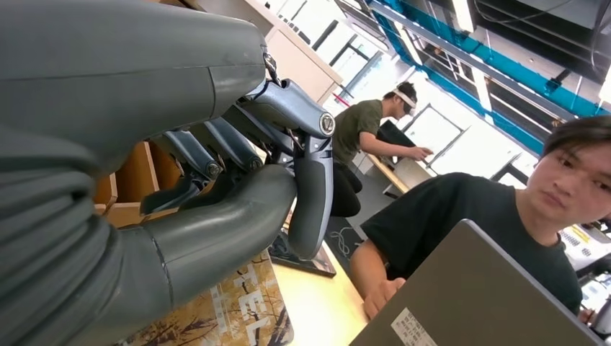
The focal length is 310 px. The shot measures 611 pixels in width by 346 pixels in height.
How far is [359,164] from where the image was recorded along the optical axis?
7.713 feet

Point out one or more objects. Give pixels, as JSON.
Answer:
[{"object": "patterned card", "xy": [230, 313]}]

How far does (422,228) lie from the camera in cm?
65.5

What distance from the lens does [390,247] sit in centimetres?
67.4
